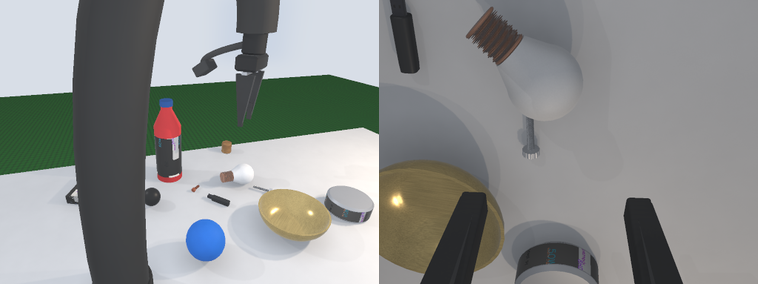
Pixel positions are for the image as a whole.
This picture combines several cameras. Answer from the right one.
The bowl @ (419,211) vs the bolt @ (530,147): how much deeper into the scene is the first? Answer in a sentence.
From the camera, the bowl @ (419,211) is more distant than the bolt @ (530,147) by 54 millimetres.

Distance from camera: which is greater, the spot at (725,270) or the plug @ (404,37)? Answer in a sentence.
Of the spot at (725,270) and the plug @ (404,37), the one sitting further away is the spot at (725,270).

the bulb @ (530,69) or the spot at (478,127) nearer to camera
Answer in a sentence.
Looking at the bulb @ (530,69) and the spot at (478,127), what sits nearer the lens is the bulb @ (530,69).

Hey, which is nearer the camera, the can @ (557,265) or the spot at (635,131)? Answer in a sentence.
Between the spot at (635,131) and the can @ (557,265), the nearer to the camera turns out to be the spot at (635,131).

